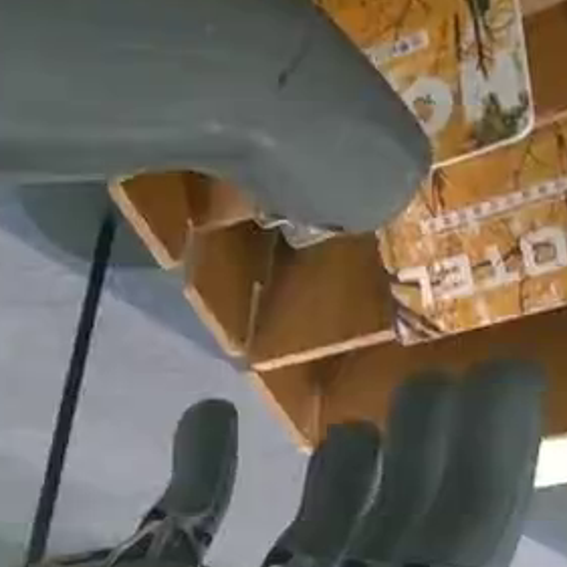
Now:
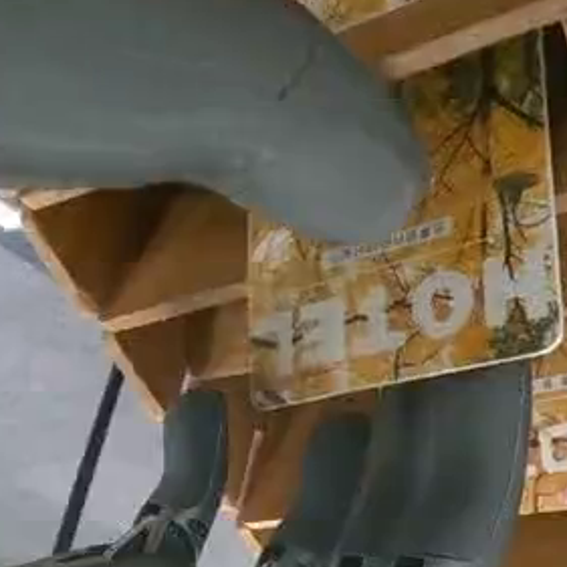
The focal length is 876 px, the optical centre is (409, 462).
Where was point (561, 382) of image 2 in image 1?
[538, 191]
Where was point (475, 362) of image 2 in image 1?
[458, 155]
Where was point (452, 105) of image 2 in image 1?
out of view
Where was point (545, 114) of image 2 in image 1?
out of view
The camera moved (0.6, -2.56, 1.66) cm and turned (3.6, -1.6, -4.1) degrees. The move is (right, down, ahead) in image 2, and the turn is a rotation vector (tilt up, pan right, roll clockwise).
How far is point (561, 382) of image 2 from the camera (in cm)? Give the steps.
In image 1: (538, 191)
Lens distortion: small
Without the rotation = (538, 191) rotated by (-3.6, 1.6, 4.1) degrees = (578, 260)
Disparity in y = 260 - 382 = -122 px
Pixels from centre = 260 - 462 = -202 px
Depth = (focal length * move down - pixels from centre * move ahead) / disparity = (876 * (-2.56) - (-202) * 1.66) / (-122) = (-2242.56 - (-335.32)) / (-122) = -1907.24 / (-122) = 15.6 cm
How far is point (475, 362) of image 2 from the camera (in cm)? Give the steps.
In image 1: (458, 155)
Lens distortion: small
Without the rotation = (458, 155) rotated by (-3.6, 1.6, 4.1) degrees = (501, 220)
Disparity in y = 220 - 362 = -142 px
Pixels from centre = 220 - 462 = -242 px
Depth = (focal length * move down - pixels from centre * move ahead) / disparity = (876 * (-2.56) - (-242) * 1.66) / (-142) = (-2242.56 - (-401.72)) / (-142) = -1840.84 / (-142) = 13.0 cm
